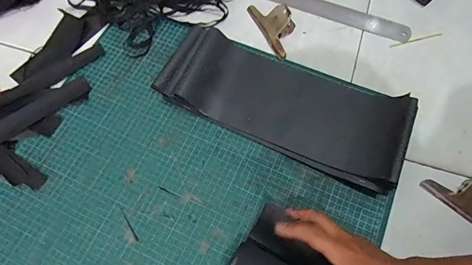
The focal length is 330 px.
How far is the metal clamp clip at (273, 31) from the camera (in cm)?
62.8
